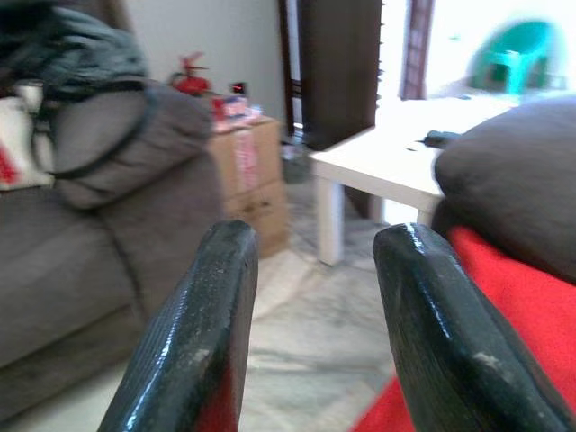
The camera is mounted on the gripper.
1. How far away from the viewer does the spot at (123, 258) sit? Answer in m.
0.682 metres
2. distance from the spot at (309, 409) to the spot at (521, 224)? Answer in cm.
57.7 centimetres
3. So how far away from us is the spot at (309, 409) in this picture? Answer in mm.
741 millimetres
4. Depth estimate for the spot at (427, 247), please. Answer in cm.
7.9 centimetres
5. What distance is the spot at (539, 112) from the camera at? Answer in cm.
43.1 centimetres
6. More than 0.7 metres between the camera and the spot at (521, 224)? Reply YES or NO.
NO
